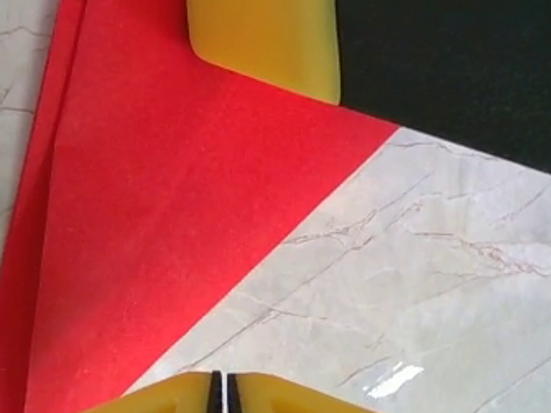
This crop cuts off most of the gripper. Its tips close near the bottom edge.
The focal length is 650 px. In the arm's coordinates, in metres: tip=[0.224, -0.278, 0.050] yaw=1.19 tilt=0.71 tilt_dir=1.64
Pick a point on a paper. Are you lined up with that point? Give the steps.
Paper: at (181, 191)
Going straight down, the gripper lands at: (111, 327)
Error right in the image ≈ 0.015 m
Error up in the image ≈ 0.023 m
Image right, in the arm's axes = (cos(yaw), sin(yaw)) = (cos(1.19), sin(1.19)) = (0.372, 0.928)
Image up, in the arm's axes = (-sin(yaw), cos(yaw)) = (-0.928, 0.372)
Move = error right * image right + error up * image up = 0.015 * (0.372, 0.928) + 0.023 * (-0.928, 0.372) = (-0.016, 0.022) m
Target = tip + move = (0.224, -0.278) + (-0.016, 0.022) = (0.208, -0.256) m
Distance to move = sqrt((-0.016)^2 + 0.022^2) = 0.027 m
Lined up (within 0.02 m)? 0.027 >= 0.02, so no
